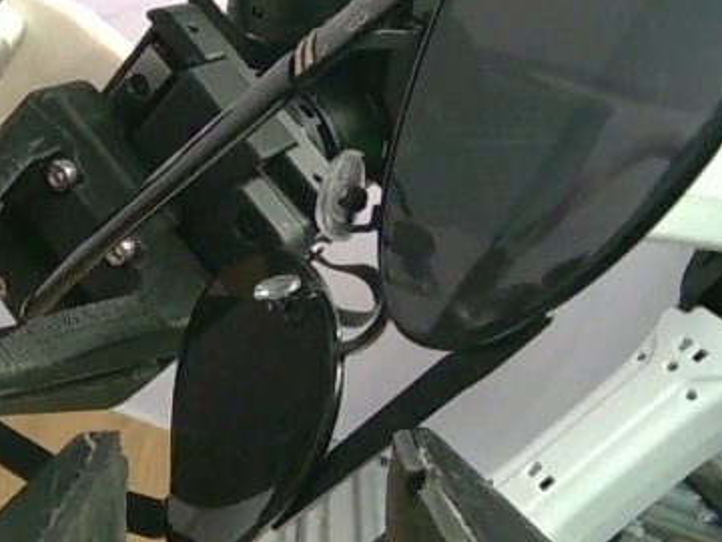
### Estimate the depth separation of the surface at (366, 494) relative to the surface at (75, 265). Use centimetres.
57.3

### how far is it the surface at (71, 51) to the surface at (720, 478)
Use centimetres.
100.9

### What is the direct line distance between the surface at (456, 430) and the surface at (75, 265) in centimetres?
66.1

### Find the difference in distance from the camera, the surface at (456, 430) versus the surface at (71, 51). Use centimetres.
59.0

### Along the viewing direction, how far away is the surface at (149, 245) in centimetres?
16.7

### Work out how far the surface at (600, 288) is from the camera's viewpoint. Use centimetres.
73.6

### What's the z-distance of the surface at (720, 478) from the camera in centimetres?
102.1

